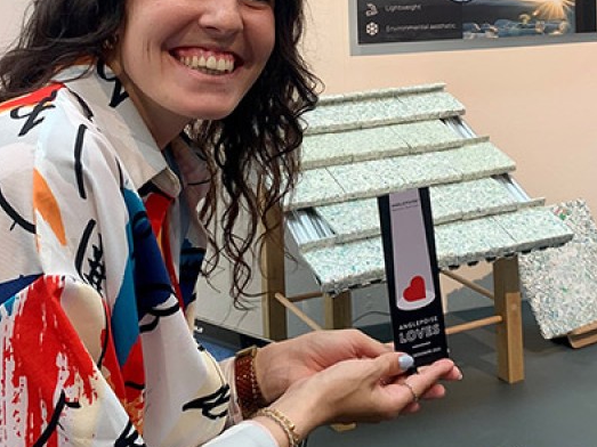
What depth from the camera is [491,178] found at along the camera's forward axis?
4.62ft

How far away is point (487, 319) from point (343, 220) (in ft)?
1.04

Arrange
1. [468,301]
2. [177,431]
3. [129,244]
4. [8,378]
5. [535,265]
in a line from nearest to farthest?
[8,378] < [129,244] < [177,431] < [535,265] < [468,301]

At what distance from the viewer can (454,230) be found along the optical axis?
1283 mm

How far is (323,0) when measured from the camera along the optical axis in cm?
167

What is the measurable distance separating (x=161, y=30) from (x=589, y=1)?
1.34m

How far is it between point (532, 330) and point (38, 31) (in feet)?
3.92

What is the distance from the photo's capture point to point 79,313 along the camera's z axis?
604 millimetres

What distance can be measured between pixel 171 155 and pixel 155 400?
1.05 ft

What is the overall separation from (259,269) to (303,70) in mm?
631

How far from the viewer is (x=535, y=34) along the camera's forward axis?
1768mm

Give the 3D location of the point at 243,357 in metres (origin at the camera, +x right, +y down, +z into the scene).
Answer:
(-0.08, 0.19, 1.14)

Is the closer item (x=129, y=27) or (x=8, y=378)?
(x=8, y=378)

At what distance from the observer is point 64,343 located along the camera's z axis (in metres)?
0.58

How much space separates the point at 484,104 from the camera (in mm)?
1783

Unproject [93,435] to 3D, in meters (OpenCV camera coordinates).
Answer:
(-0.15, 0.16, 0.60)

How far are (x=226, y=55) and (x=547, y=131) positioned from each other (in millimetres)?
1229

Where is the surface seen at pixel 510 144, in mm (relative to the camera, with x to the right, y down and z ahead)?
(505, -189, 1819)

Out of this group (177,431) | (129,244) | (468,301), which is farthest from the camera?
(468,301)

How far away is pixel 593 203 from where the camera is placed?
6.25ft

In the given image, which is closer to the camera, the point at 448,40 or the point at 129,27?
the point at 129,27

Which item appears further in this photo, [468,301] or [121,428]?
[468,301]

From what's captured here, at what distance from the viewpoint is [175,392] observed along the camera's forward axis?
81 cm
